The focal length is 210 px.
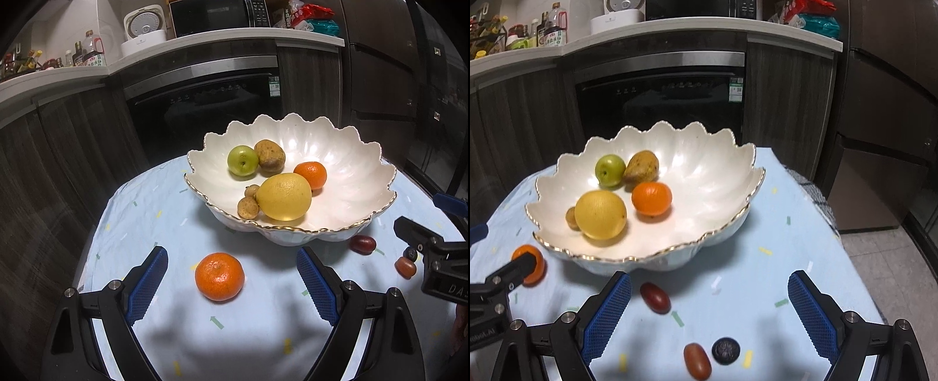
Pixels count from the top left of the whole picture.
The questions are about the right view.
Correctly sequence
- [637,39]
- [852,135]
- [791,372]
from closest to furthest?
[791,372]
[637,39]
[852,135]

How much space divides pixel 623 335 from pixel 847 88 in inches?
33.01

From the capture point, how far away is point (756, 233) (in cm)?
22.9

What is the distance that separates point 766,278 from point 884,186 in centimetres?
91.4

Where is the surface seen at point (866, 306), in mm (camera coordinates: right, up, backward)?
(155, -104, -132)

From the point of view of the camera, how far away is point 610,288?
0.086 meters

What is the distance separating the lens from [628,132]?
1.127 ft

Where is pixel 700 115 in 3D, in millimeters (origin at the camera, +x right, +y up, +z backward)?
(-14, 257, -690)

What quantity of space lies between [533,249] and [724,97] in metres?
0.660

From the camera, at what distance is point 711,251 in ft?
0.692

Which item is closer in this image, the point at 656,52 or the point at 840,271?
the point at 840,271

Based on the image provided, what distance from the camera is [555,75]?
1.708ft

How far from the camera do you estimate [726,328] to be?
142 millimetres

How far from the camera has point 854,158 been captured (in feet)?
2.063

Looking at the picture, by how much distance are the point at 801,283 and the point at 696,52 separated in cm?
68.4

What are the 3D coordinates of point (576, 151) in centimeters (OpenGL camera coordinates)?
(-50.8, 16.7, -72.4)

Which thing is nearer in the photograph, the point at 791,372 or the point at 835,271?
the point at 791,372

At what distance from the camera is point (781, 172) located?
0.329 metres

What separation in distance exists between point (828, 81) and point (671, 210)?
2.395 ft

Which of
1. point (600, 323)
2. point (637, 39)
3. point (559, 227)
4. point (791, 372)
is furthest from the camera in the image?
point (637, 39)

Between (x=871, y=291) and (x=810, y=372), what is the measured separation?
826mm

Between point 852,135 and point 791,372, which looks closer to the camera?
point 791,372

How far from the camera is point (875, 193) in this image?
0.713m
